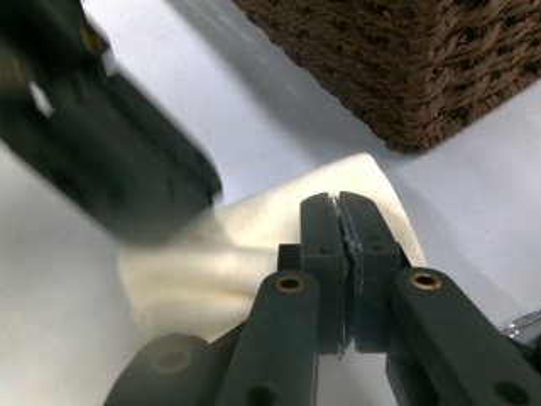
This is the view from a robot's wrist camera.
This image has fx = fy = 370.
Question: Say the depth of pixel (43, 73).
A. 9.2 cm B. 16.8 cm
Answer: A

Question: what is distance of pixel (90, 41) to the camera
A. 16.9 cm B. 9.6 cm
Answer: B

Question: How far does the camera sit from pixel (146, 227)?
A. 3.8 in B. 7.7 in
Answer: A

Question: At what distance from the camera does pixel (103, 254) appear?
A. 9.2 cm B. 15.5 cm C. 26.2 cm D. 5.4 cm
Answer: B

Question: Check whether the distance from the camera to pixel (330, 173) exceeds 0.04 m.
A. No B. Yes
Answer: B

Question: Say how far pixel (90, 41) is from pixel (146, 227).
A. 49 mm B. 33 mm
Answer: A

